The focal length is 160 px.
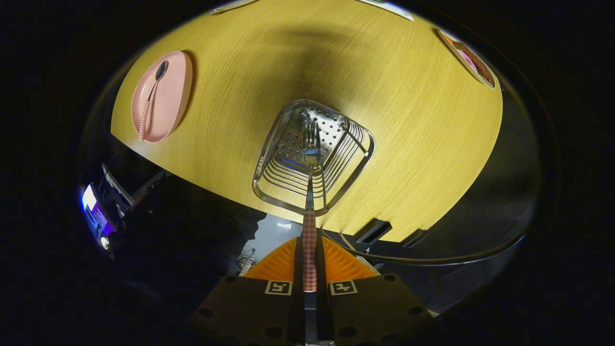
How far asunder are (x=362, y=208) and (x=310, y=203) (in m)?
0.157

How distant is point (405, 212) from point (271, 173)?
28.0cm

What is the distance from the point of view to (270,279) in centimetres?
7.4

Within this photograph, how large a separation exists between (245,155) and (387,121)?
0.696ft

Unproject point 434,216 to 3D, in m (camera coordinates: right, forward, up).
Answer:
(0.310, 0.298, -0.108)

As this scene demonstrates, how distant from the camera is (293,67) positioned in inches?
5.75

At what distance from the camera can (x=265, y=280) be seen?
0.066m

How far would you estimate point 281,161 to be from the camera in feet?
0.728

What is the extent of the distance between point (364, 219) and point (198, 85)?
0.407 meters

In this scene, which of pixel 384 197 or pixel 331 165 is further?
pixel 384 197

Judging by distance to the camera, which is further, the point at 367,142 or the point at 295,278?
the point at 367,142

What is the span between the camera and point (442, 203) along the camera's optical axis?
0.899 ft

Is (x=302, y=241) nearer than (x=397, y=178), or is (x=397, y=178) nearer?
(x=302, y=241)

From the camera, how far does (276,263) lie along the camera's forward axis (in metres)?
0.095

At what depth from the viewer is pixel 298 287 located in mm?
67

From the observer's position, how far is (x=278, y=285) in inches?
2.48

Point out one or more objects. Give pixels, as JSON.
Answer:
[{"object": "lit screen", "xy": [91, 206]}, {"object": "dish", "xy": [468, 60]}, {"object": "fork", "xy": [310, 158]}]

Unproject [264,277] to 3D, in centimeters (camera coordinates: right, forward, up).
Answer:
(-2.9, 7.6, -6.9)
